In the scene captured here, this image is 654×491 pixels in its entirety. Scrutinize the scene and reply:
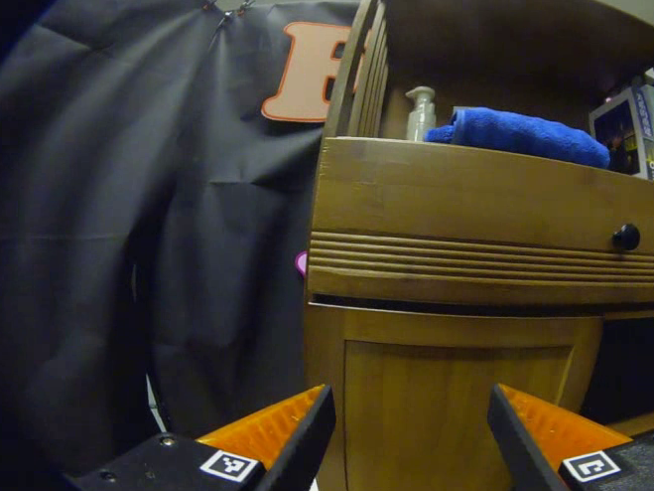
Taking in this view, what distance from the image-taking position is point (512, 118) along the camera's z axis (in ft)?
0.756

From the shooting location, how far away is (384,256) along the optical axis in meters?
0.226

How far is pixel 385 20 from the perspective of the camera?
44.9cm

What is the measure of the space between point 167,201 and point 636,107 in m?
0.862

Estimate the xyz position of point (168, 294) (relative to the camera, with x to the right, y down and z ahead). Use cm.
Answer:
(-31.8, 10.4, 56.3)

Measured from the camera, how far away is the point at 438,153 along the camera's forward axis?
21.7cm

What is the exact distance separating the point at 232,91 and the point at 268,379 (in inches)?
28.35

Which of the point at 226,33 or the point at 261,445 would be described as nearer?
the point at 261,445

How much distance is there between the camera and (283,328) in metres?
0.628

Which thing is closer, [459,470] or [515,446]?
[515,446]

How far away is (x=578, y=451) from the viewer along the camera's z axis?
0.191ft

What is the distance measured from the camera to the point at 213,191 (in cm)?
60.5

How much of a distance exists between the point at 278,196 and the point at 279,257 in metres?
0.136

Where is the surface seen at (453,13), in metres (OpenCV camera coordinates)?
(0.180, -0.470, 0.387)

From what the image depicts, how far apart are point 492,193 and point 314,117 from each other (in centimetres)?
52.0

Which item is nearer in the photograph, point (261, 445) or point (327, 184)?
point (261, 445)

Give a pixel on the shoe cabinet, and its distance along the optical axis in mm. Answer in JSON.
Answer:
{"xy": [514, 211], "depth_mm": 204}

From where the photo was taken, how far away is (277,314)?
63.0 centimetres
